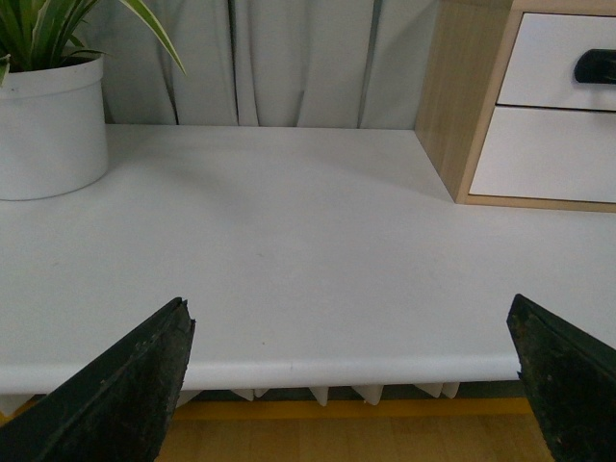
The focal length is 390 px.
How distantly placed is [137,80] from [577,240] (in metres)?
0.627

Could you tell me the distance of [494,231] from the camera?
399mm

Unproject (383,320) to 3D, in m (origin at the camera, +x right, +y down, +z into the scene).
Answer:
(0.058, 0.064, 0.293)

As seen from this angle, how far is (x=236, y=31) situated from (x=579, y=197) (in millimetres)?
489

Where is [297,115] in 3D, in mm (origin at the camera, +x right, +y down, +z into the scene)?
(-16, -200, 635)

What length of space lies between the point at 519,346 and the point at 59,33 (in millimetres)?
485

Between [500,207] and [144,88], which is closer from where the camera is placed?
[500,207]

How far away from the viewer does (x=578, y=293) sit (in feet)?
1.066

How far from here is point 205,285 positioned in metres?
0.321

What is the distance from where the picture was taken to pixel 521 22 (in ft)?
1.084

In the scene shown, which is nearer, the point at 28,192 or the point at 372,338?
the point at 372,338

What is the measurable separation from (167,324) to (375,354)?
0.208m

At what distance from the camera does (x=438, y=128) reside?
515mm

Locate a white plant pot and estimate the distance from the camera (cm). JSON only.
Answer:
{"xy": [49, 125], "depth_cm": 38.9}

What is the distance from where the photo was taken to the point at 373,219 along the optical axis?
1.371 feet

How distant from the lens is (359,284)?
0.328 m

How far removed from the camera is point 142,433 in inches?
3.01
